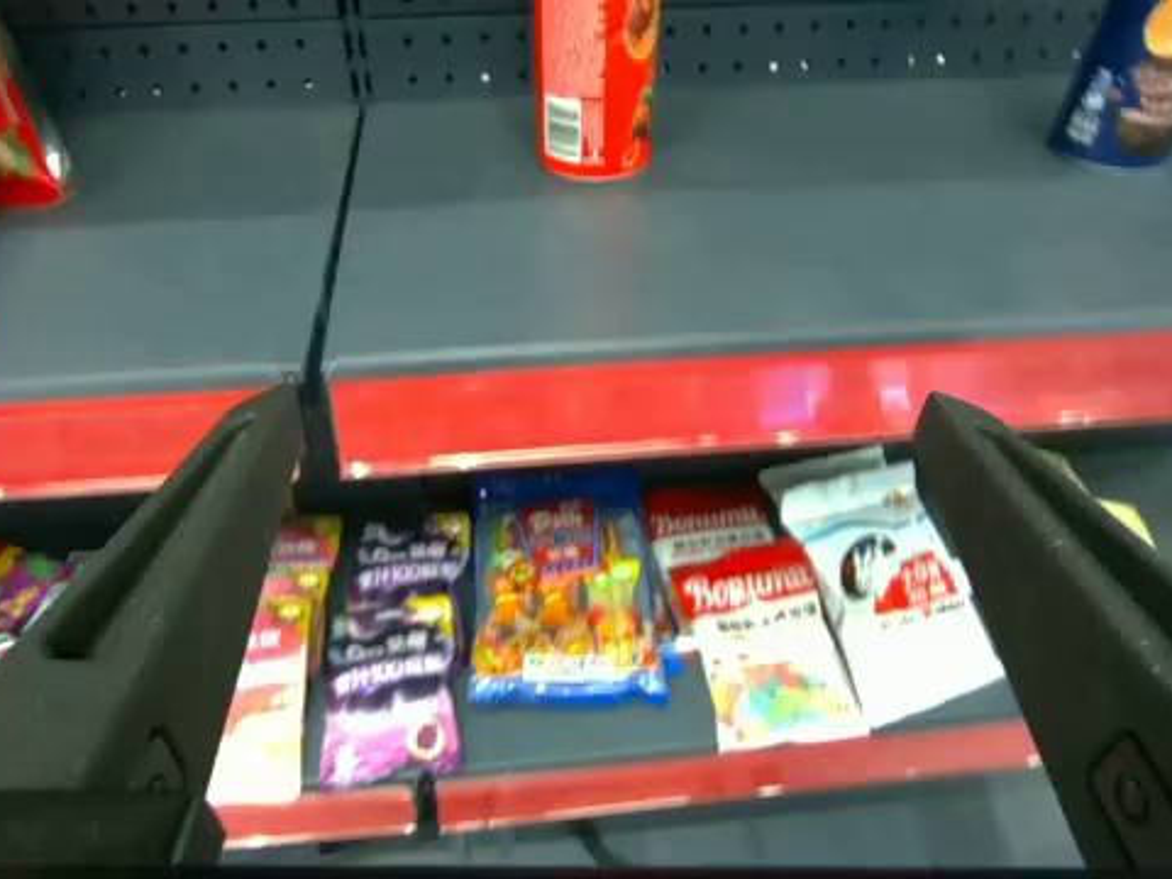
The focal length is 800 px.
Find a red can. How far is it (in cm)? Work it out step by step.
Location: (592, 89)
Edges: (535, 90), (653, 90)
Apparent size = 653 - 535 = 118 px
Actual size ≈ 6.4 cm
Distance = focal length × actual size / apparent size = 800 × 6.4 / 118 = 43.4 cm
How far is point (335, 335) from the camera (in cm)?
35.4
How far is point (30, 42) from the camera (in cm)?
52.1
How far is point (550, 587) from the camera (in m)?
0.72
